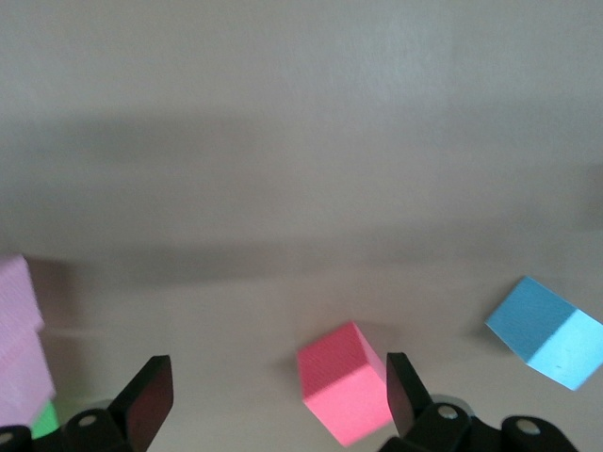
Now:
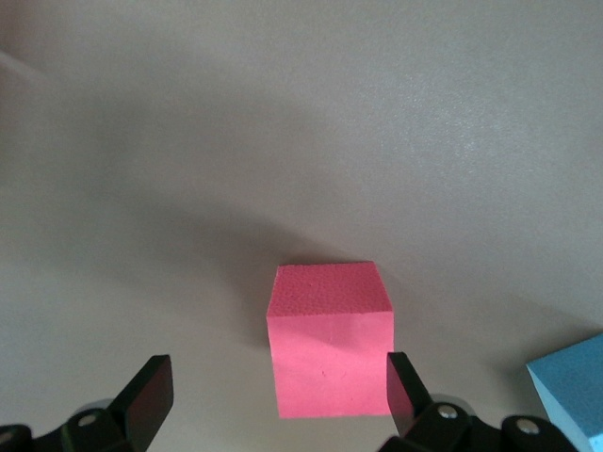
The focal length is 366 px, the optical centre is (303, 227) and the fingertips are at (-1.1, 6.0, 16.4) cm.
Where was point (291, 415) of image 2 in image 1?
[348, 442]
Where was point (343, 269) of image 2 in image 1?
[335, 337]
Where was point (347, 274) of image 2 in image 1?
[338, 341]
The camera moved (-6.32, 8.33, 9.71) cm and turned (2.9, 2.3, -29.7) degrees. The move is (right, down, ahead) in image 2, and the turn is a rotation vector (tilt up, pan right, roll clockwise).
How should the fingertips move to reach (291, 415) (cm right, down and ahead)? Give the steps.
Match in image 1: (348, 442)
Lens distortion: small
Without the rotation = (348, 442) rotated by (-2.9, -2.3, 29.7) degrees = (214, 457)
Shift in x = 214 - 291 = -77 px
Pixels from centre = 214 - 303 = -89 px
Depth = (focal length * move right - pixels from centre * move ahead) / shift = (366 * (-6.32) - (-89) * 9.71) / (-77) = (-2313.12 - (-864.19)) / (-77) = -1448.93 / (-77) = 18.8 cm
Right of the camera = (x - centre x) * depth / focal length = (291 - 303) * 18.8 / 366 = -0.6 cm
Down from the camera = (y - centre y) * depth / focal length = (415 - 227) * 18.8 / 366 = 9.7 cm
Offset = (right, down, depth) - fingertips = (-0.6, 9.7, 18.8) - (-1.1, 6.0, 16.4) = (0.5, 3.7, 2.4) cm
If I closed now, would that point be between the fingertips? no
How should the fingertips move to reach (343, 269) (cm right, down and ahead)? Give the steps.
Match in image 1: (335, 337)
Lens distortion: small
Without the rotation = (335, 337) rotated by (-2.9, -2.3, 29.7) degrees = (257, 354)
Shift in x = 257 - 343 = -86 px
Pixels from centre = 257 - 303 = -46 px
Depth = (focal length * move right - pixels from centre * move ahead) / shift = (366 * (-6.32) - (-46) * 9.71) / (-86) = (-2313.12 - (-446.66)) / (-86) = -1866.46 / (-86) = 21.7 cm
Right of the camera = (x - centre x) * depth / focal length = (343 - 303) * 21.7 / 366 = 2.4 cm
Down from the camera = (y - centre y) * depth / focal length = (269 - 227) * 21.7 / 366 = 2.5 cm
Offset = (right, down, depth) - fingertips = (2.4, 2.5, 21.7) - (-1.1, 6.0, 16.4) = (3.5, -3.5, 5.3) cm
If I closed now, would that point be between the fingertips? no
